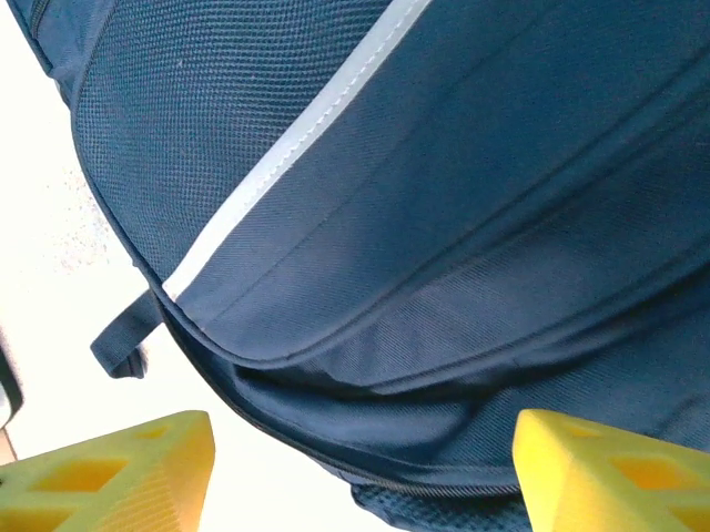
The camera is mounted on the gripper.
### Along the viewing direction, how far away is the spot at (293, 216)?
15.3 cm

### Can you tell how far the spot at (374, 147) is from the camera?
13.2 cm

### What's the distance from my viewpoint to the spot at (336, 112)?
13.6 cm

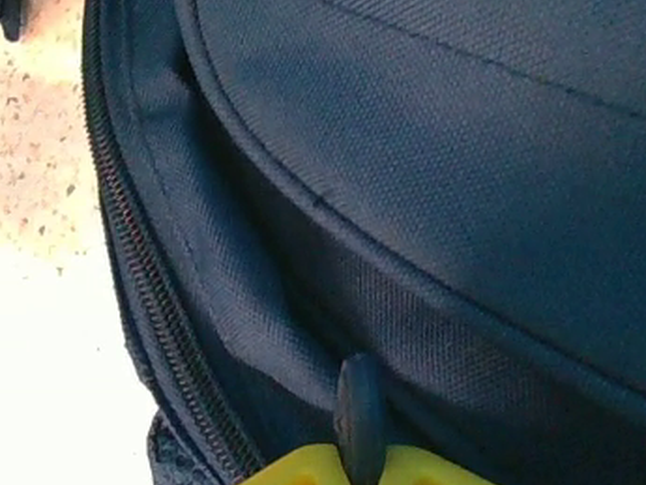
### Along the viewing direction, how far away is the spot at (70, 439)?
24.5 cm

### Can you tell how far the spot at (163, 150) is from the camera?
13.1 cm

### What's the distance from my viewpoint to the spot at (122, 180)?
13.3 cm

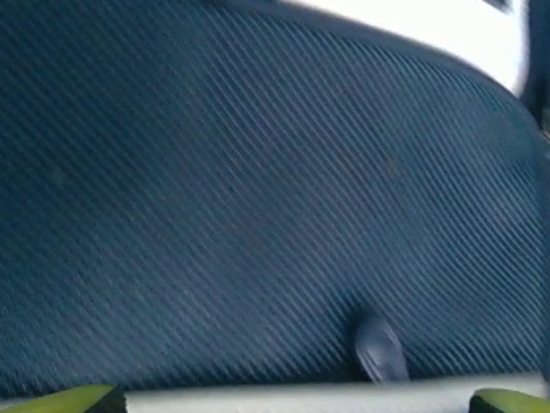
### Along the viewing direction, how far away is the spot at (137, 327)?
14.2 cm

### Can you tell how far the spot at (284, 383) is from the camera?
16.2 cm

### What's the distance from my viewpoint to the spot at (519, 29)?
21.2 cm

